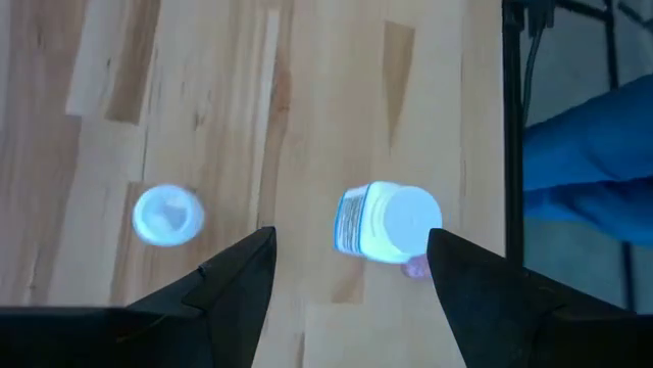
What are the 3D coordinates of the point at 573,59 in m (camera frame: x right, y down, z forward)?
(1.167, -0.602, 1.552)

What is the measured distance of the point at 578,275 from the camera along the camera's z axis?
130.8cm

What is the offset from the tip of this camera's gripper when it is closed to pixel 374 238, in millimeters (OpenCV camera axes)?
(18, 12, 87)

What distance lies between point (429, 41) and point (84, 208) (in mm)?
314

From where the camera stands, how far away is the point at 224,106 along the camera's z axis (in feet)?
0.825

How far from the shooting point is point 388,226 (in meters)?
0.195

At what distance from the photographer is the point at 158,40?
24.2 centimetres

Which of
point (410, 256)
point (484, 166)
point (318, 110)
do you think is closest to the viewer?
point (410, 256)

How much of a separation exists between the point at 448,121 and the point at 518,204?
110mm

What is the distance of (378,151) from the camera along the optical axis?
285 mm

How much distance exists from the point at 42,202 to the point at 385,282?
0.824ft

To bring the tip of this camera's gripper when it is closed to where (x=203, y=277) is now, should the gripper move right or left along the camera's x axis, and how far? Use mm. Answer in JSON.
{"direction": "left", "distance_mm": 37}

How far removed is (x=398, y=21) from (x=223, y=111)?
0.181 metres

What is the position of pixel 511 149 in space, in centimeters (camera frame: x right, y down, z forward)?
(18.3, -3.7, 32.8)

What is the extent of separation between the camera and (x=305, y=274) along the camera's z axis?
0.257 metres

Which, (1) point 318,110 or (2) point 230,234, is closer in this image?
(2) point 230,234

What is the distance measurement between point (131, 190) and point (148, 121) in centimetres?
5.1

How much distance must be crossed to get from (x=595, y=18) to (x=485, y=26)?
1.888 meters

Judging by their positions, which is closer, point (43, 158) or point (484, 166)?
point (43, 158)

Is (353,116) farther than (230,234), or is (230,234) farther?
(353,116)

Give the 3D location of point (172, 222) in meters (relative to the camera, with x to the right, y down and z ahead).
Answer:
(-0.093, 0.021, 0.196)

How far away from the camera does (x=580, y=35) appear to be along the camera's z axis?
1.592 m

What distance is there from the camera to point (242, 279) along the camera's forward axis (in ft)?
0.238

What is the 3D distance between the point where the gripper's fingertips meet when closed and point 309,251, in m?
0.156

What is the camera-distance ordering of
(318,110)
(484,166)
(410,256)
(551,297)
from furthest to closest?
(484,166), (318,110), (410,256), (551,297)

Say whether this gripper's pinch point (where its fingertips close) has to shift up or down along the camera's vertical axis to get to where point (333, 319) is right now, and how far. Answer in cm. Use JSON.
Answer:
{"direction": "down", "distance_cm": 8.5}

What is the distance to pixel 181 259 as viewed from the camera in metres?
0.232
